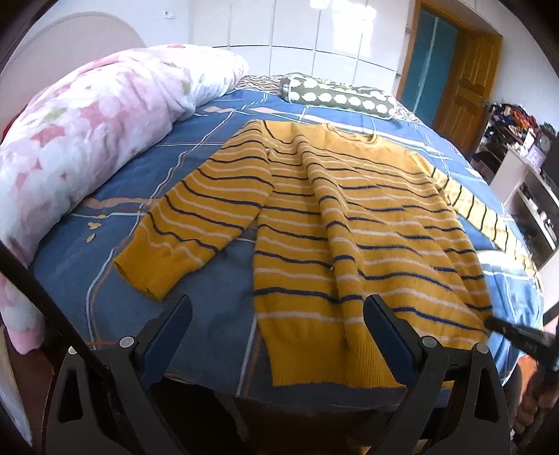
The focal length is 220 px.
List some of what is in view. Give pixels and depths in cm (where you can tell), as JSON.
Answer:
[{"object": "pink floral duvet", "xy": [80, 140]}, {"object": "blue bedspread", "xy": [196, 147], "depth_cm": 38.5}, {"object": "yellow striped sweater", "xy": [349, 224]}, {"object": "spotted pillow", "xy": [339, 95], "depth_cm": 59.3}]

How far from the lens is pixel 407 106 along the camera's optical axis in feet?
7.82

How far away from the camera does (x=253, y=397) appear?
13.8cm

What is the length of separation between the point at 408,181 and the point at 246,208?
0.995ft

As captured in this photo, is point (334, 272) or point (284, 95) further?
point (284, 95)

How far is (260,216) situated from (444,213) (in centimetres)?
30.9

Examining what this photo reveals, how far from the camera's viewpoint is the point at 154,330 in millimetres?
73

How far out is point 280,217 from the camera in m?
0.26

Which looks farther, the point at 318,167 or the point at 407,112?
the point at 407,112

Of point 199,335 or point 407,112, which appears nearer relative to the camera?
point 199,335

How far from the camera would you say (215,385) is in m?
0.14

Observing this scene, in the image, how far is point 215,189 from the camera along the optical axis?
0.29m

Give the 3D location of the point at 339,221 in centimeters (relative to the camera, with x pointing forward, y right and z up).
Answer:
(22.4, 6.6, 1.5)

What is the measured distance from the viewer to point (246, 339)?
167mm

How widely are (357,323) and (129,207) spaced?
1.052ft

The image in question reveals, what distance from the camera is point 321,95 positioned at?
59.2 cm

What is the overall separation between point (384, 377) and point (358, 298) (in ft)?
0.24

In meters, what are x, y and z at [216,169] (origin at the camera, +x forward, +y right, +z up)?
(0.321, -0.097, 0.105)
